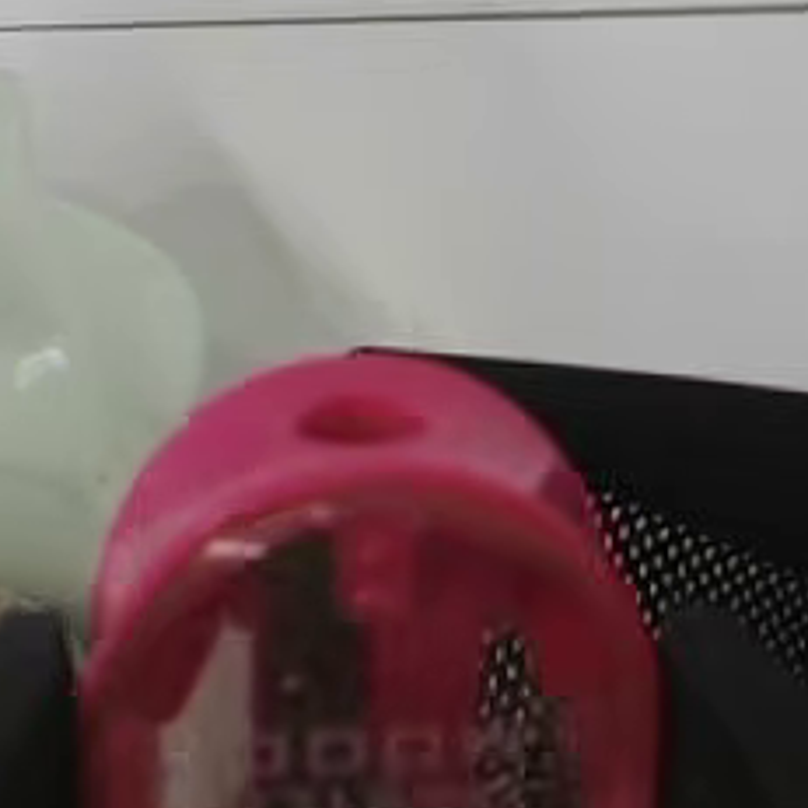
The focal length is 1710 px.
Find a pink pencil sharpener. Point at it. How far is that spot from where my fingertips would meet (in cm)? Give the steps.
Where the fingertips would meet: pixel (347, 653), depth ≈ 12.1 cm
Pink pencil sharpener: pixel (355, 683), depth ≈ 10.3 cm
Forward = object depth − fingertip depth = 10.3 − 12.1 = -1.8 cm
Right of the fingertips ≈ 0.1 cm
Down from the fingertips ≈ -0.2 cm
Total distance = √(forward² + right² + down²) = √((-1.8)² + 0.1² + (-0.2)²) = 1.8 cm
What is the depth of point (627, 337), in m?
0.272
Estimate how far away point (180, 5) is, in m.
0.371
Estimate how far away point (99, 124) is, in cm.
37.4
